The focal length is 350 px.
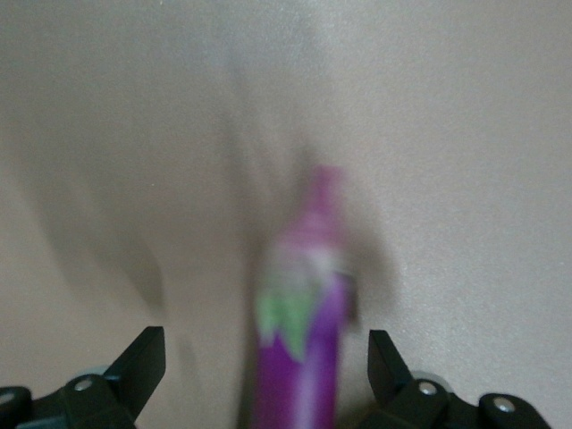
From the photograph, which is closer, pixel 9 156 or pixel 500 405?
pixel 500 405

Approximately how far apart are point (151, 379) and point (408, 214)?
0.419 ft

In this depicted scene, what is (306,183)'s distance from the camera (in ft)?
0.512

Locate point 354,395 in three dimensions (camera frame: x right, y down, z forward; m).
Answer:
(0.032, 0.087, 0.169)

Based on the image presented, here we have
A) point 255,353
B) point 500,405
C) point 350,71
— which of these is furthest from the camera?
point 255,353

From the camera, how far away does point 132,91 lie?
15.5 centimetres

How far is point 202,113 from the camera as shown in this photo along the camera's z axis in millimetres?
155

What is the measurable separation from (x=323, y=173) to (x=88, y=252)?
0.120 meters

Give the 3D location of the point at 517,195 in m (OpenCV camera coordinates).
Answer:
(0.100, -0.010, 0.150)

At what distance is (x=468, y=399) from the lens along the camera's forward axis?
0.165 metres

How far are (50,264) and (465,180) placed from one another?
20.1 centimetres

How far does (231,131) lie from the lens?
0.155m

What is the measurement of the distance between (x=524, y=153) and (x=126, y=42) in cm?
18.0

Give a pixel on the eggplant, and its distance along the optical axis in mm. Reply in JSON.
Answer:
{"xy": [303, 340], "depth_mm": 145}

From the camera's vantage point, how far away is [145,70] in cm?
15.4

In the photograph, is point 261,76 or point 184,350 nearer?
point 261,76

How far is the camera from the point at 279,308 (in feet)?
0.500

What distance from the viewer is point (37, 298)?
0.174 metres
